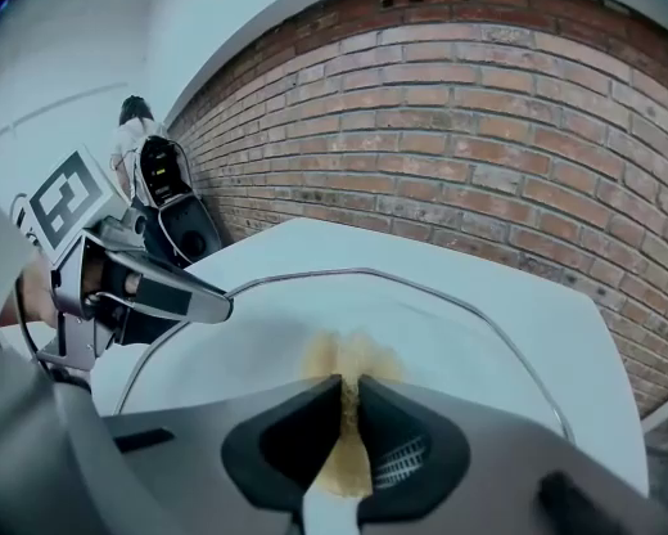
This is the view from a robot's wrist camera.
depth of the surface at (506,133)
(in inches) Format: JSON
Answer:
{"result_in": 11.3}
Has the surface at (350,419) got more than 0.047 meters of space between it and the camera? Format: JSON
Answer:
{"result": true}
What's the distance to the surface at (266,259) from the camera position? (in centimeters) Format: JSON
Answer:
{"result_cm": 40.0}
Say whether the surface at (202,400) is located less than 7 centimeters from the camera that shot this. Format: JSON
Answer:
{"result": false}
